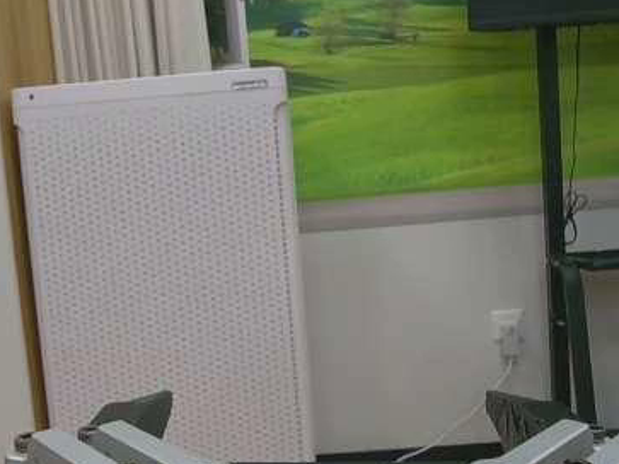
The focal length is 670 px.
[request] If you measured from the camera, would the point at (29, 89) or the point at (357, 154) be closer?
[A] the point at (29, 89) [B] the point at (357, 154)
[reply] [A] the point at (29, 89)
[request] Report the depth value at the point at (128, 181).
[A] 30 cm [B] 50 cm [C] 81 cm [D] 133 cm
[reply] [D] 133 cm
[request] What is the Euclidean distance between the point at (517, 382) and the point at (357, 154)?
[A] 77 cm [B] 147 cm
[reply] [A] 77 cm
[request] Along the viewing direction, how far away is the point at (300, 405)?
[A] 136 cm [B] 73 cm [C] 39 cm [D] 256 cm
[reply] [A] 136 cm
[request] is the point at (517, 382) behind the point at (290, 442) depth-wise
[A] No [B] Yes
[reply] [B] Yes
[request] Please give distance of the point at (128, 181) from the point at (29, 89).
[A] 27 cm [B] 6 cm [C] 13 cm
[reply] [A] 27 cm
